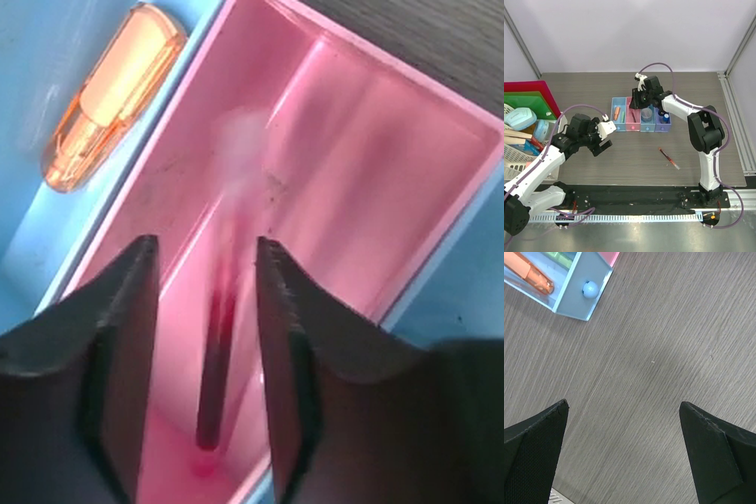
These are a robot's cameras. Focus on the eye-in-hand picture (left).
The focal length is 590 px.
- the pink box @ (393, 168) depth along approach from fingertips (centimetres): 5
- TCP lateral offset to the orange marker @ (111, 99) (centimetres): left 4
- L/R of the pink box @ (393, 168) w.r.t. gripper: right
- remaining fingertip advance to the orange marker @ (111, 99) (centimetres): 8
